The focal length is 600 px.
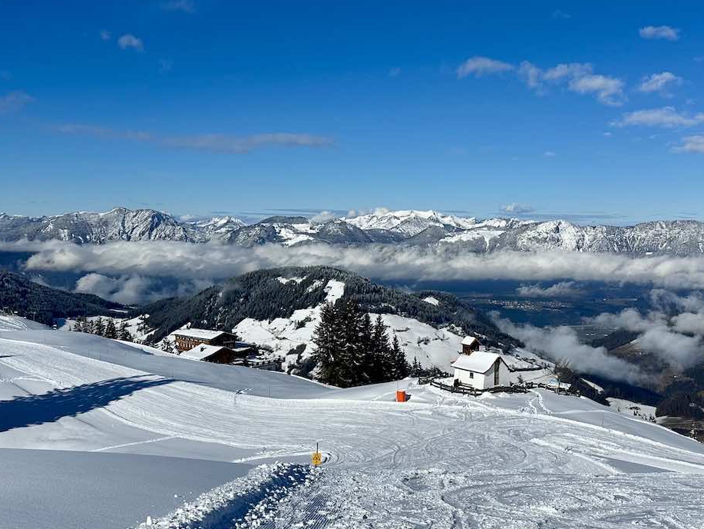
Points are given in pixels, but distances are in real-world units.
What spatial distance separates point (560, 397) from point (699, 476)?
84.1 ft

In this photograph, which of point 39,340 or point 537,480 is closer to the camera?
point 537,480

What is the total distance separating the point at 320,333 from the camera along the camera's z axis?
66293 millimetres

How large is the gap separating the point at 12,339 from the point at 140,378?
78.4 feet

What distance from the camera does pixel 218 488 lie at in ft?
55.2

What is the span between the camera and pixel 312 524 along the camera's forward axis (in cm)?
1438

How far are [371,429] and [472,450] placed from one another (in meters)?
7.85

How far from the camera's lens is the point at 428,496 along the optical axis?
59.6 ft

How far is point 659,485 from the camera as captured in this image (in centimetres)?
2112

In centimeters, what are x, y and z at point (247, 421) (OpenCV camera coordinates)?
(-657, 1004, 3768)

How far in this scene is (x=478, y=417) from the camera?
126 feet

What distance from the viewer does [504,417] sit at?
38.3m

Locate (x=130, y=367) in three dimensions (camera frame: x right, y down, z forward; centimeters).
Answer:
(-1890, 894, 5160)

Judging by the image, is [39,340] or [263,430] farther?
[39,340]

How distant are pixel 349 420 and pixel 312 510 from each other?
21617 mm

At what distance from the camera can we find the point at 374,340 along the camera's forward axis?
214ft

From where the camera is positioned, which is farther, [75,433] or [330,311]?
[330,311]

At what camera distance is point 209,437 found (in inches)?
1296

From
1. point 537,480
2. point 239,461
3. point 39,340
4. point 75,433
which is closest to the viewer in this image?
point 537,480

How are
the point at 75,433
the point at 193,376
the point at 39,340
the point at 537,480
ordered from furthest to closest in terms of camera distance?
1. the point at 39,340
2. the point at 193,376
3. the point at 75,433
4. the point at 537,480

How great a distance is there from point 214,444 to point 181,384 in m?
16.4

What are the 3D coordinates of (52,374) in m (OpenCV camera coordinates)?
(-22.72, 8.52, 45.95)

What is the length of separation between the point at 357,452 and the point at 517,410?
61.3 feet
